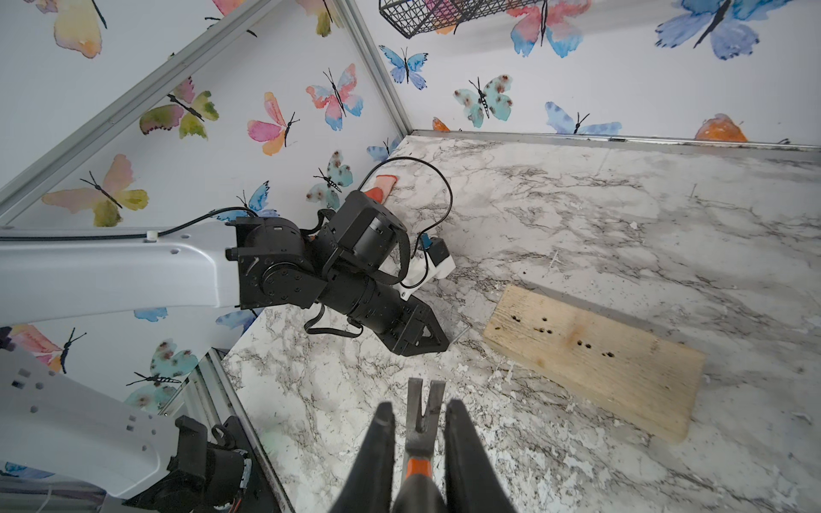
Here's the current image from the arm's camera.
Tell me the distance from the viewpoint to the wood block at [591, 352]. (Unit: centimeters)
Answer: 31.1
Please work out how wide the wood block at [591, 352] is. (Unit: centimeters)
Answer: 8.5
